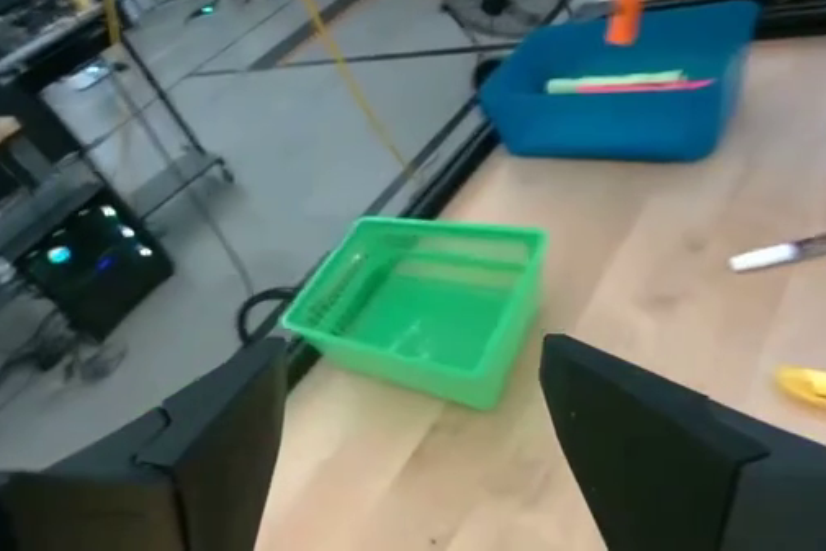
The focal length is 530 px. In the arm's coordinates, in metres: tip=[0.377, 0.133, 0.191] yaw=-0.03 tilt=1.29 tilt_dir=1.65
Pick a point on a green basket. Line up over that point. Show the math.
Green basket: at (424, 316)
Going straight down, the gripper lands: below the picture
Offset right in the picture ~ -0.033 m
Offset up in the picture ~ 0.208 m
Picture right, in the arm's axes = (cos(yaw), sin(yaw)) = (cos(-0.03), sin(-0.03)) = (1.000, -0.030)
Picture up, in the arm's axes = (-sin(yaw), cos(yaw)) = (0.030, 1.000)
Move = offset right * picture right + offset up * picture up = -0.033 * (1.000, -0.030) + 0.208 * (0.030, 1.000) = (-0.027, 0.209) m
Goal = tip + move = (0.377, 0.133) + (-0.027, 0.209) = (0.350, 0.342) m
Length of the move = sqrt((-0.027)**2 + 0.209**2) = 0.211 m
Lined up to begin with (within 0.02 m)? 0.211 >= 0.02, so no
